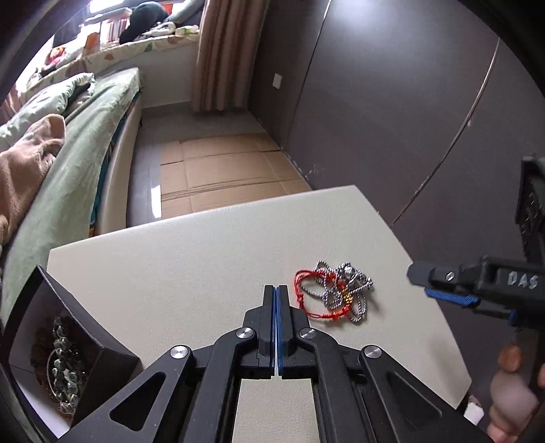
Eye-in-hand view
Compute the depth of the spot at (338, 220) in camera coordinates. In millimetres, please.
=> 254
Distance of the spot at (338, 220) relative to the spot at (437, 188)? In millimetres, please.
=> 433
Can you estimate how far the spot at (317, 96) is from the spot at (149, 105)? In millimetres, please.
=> 1216
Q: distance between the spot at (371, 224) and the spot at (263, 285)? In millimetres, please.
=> 172
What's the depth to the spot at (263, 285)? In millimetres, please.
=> 189
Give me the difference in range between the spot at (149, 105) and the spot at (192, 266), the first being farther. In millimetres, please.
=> 934
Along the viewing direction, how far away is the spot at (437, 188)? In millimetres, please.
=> 442
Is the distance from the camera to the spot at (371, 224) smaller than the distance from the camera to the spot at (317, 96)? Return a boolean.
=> true
